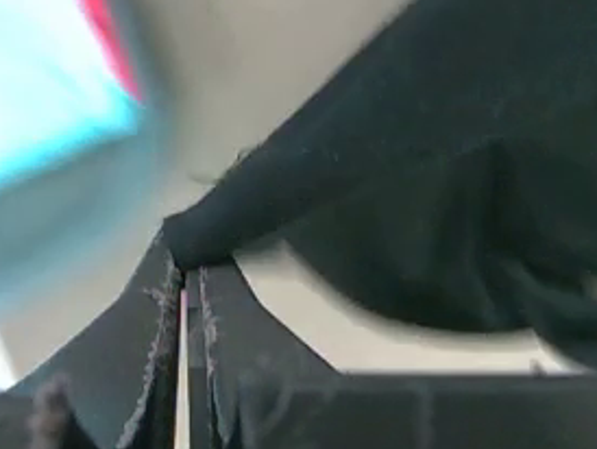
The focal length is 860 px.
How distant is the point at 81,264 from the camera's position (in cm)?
53.9

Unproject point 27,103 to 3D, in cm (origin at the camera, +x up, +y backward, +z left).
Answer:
(7.1, -48.8, 16.0)

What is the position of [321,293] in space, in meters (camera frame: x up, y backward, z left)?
(-0.037, -0.483, -0.012)

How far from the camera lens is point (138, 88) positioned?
464mm

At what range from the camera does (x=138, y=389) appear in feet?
0.265

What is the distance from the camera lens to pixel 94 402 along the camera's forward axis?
0.254 ft

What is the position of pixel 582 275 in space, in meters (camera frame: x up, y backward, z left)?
(-0.023, -0.425, -0.134)

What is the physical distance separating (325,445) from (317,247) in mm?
436

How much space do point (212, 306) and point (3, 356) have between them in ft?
1.656

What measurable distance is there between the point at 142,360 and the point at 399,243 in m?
0.368

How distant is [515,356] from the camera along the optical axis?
1.470 ft

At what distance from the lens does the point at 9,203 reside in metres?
0.539

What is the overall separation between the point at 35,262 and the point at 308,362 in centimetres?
48.0

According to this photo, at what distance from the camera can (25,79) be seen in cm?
48.7

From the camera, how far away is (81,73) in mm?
464

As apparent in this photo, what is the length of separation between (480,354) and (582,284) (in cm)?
6.3

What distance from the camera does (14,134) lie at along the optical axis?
19.47 inches
